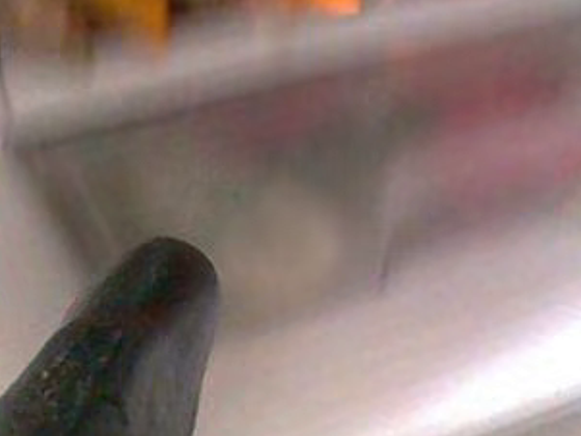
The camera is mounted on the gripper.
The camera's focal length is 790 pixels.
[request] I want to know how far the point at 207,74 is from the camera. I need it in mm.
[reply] 335
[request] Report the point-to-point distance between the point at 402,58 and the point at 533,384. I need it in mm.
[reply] 260
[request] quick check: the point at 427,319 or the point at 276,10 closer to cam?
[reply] point at 276,10
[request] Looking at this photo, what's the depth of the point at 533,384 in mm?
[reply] 507
